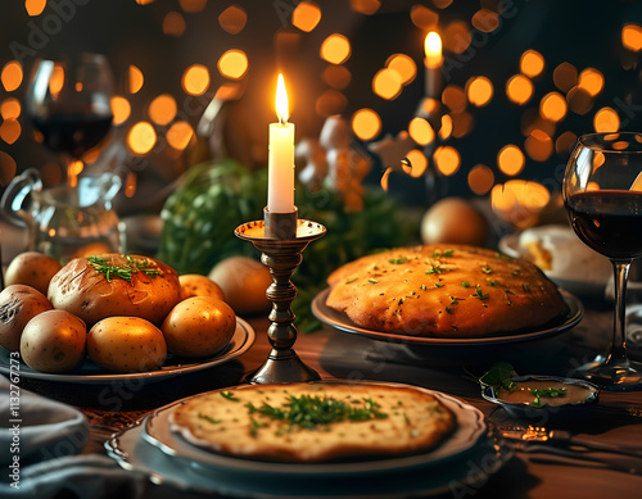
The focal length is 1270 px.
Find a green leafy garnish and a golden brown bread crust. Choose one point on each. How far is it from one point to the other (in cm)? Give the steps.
Green leafy garnish: at (317, 411), depth: about 90.9 cm
Golden brown bread crust: at (324, 440), depth: about 87.2 cm
Difference in the image plane: about 1.6 cm
Depth difference = 90.9 - 87.2 = 3.7 cm
Total distance = sqrt(difference in the image plane^2 + depth difference^2) = sqrt(1.6^2 + 3.7^2) = 4.0 cm
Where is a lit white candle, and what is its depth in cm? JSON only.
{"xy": [281, 157], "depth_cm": 107.1}
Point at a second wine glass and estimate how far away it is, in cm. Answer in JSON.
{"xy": [71, 105], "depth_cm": 151.2}
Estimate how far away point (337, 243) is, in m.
1.474
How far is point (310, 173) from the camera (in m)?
1.586
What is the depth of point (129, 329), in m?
1.065
